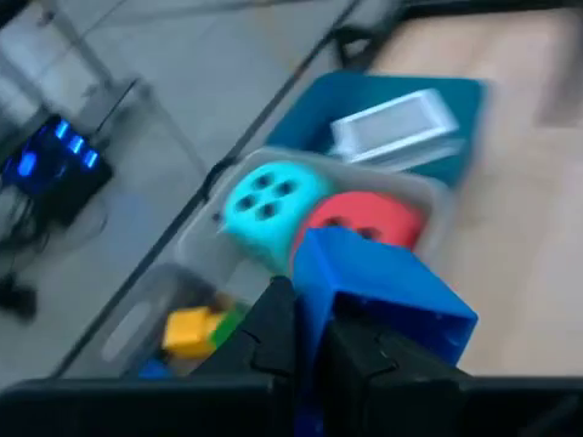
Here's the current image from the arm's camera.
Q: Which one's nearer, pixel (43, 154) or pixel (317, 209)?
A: pixel (317, 209)
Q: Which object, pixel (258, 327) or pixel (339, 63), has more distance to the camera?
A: pixel (339, 63)
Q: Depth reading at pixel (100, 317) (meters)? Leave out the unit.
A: 1.62
